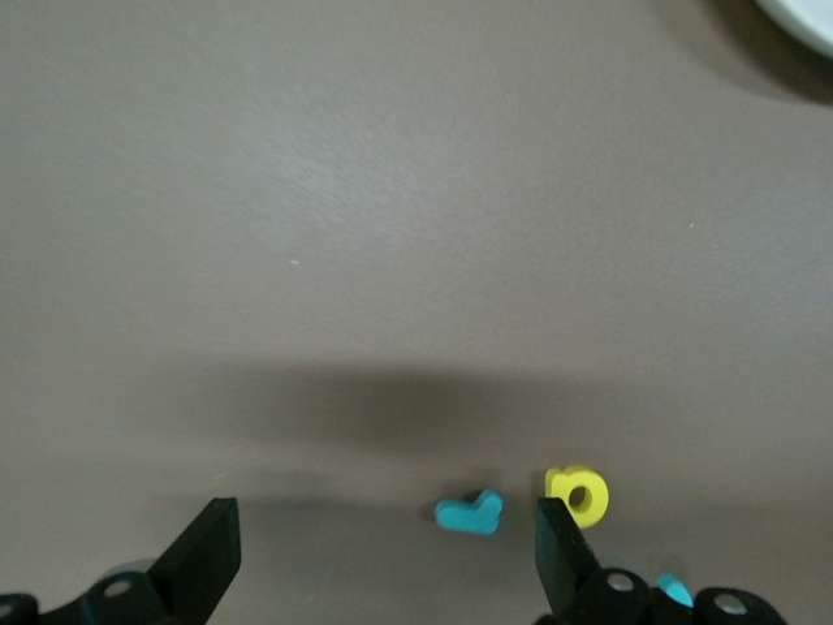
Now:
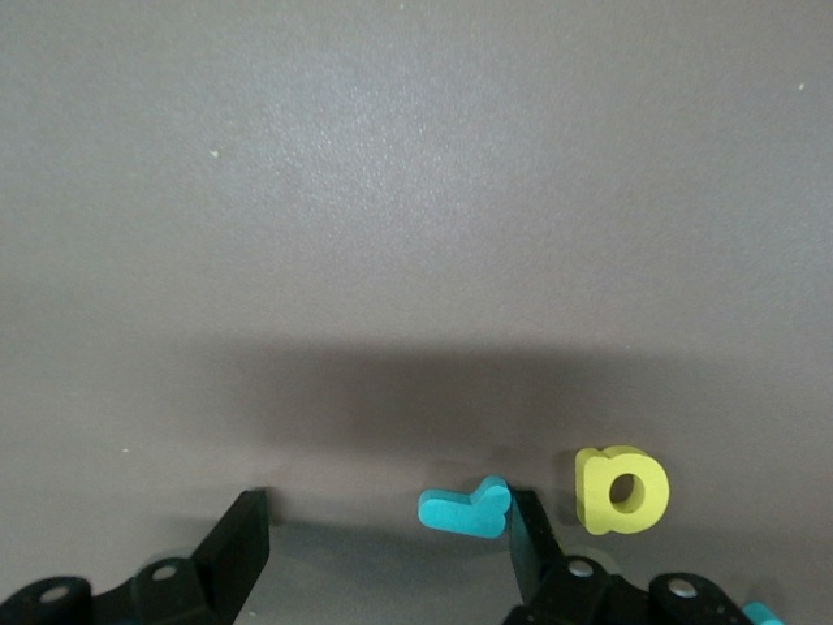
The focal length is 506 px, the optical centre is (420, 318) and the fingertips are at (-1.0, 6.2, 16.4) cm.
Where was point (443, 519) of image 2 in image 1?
[454, 522]
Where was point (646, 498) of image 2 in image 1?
[593, 502]
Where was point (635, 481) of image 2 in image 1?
[586, 491]
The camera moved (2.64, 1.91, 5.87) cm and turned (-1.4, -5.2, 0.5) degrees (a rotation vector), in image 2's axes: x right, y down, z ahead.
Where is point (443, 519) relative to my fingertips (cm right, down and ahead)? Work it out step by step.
In image 1: (454, 522)
Lens distortion: small
Without the rotation = (454, 522) rotated by (1.4, 5.2, -0.5) degrees = (502, 509)
Shift in x = 502 - 443 = 59 px
Pixels from centre = 502 - 420 = 82 px
Depth = (focal length × move right - pixels from centre × move ahead) / shift = (506 × 2.64 - 82 × 5.87) / 59 = (1335.84 - 481.34) / 59 = 854.5 / 59 = 14.5 cm
Right of the camera = (x - centre x) × depth / focal length = (443 - 420) × 14.5 / 506 = 0.7 cm
Down from the camera = (y - centre y) × depth / focal length = (519 - 318) × 14.5 / 506 = 5.8 cm
From the fingertips = (right, down, depth) - fingertips = (0.7, 5.8, 14.5) - (-1.0, 6.2, 16.4) = (1.7, -0.4, -1.9) cm
Between the fingers? yes
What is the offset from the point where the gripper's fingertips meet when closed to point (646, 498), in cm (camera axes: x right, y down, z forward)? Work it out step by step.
In image 1: (593, 502)
Lens distortion: small
Without the rotation = (593, 502) rotated by (1.4, 5.2, -0.5) degrees = (646, 493)
Shift in y = 493 - 498 = -5 px, too small to triangulate
Depth ≈ 14.4 cm
Right of the camera = (x - centre x) × depth / focal length = (646 - 420) × 14.4 / 506 = 6.4 cm
Down from the camera = (y - centre y) × depth / focal length = (498 - 318) × 14.4 / 506 = 5.1 cm
From the fingertips = (right, down, depth) - fingertips = (6.4, 5.1, 14.4) - (-1.0, 6.2, 16.4) = (7.4, -1.1, -2.0) cm
Between the fingers? no
